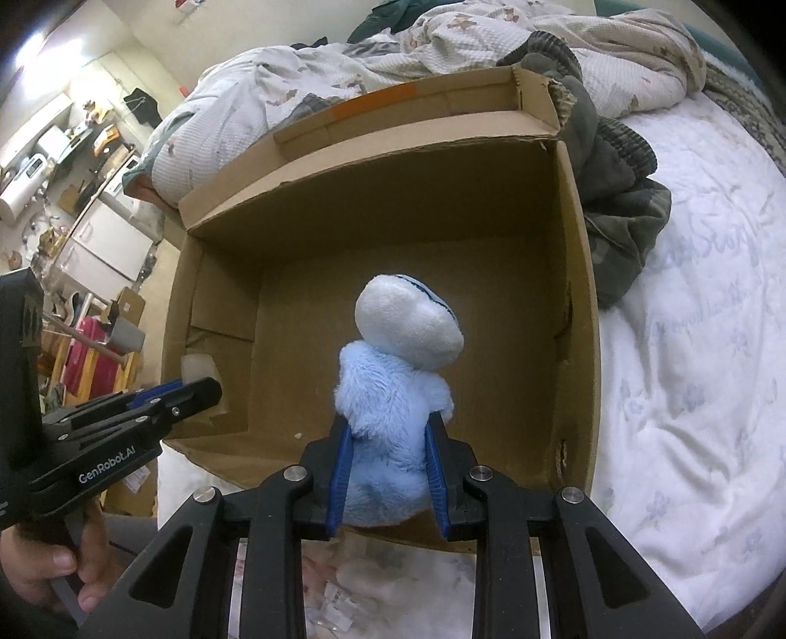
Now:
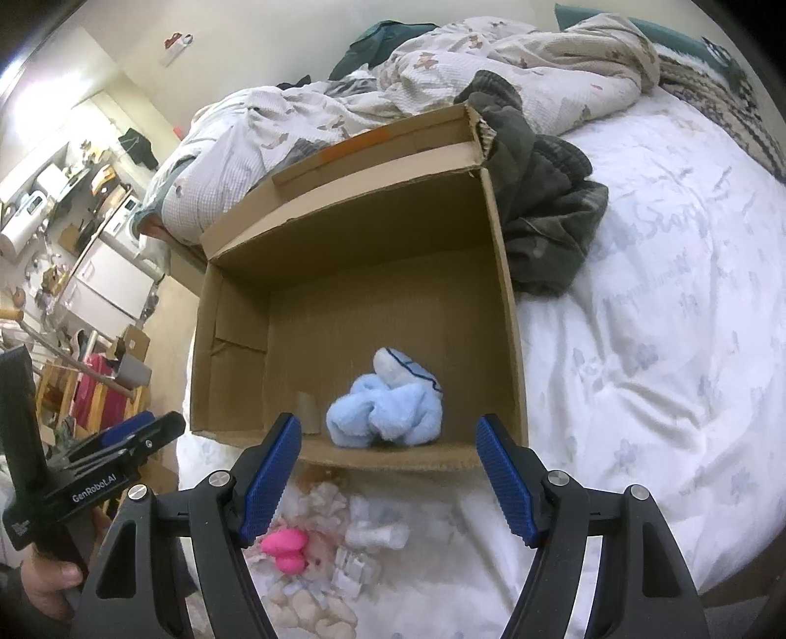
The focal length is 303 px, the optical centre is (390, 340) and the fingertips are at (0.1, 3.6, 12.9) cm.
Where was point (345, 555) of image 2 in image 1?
[336, 592]
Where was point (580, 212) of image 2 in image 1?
[649, 217]
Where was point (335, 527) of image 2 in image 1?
[326, 558]
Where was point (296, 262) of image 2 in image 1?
[294, 236]
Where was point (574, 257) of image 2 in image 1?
[633, 268]
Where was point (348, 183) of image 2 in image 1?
[363, 143]
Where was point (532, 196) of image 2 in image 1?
[592, 188]
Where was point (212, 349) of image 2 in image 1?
[187, 339]
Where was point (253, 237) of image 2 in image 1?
[239, 203]
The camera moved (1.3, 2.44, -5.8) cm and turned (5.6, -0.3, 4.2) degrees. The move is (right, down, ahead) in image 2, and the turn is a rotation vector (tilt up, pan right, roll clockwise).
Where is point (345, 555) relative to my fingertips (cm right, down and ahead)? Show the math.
In image 1: (336, 592)
Lens distortion: too large to triangulate
Depth by eye ≈ 20.5 cm
Right of the camera ≈ -3.8 cm
Down from the camera ≈ 17.9 cm
From the fingertips = (right, down, depth) - fingertips = (-3.8, 17.9, 20.5) - (0.1, 3.6, 12.9) = (-3.9, 14.3, 7.6) cm
Between the fingers? no
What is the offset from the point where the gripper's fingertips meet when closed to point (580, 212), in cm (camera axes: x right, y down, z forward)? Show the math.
In image 1: (649, 217)
Lens distortion: too large to triangulate
Depth by eye ≈ 20.8 cm
Right of the camera ≈ 16.5 cm
Down from the camera ≈ -11.2 cm
From the fingertips = (right, down, depth) - fingertips = (16.5, -11.2, 20.8) - (0.1, 3.6, 12.9) = (16.4, -14.8, 7.9) cm
Between the fingers? no
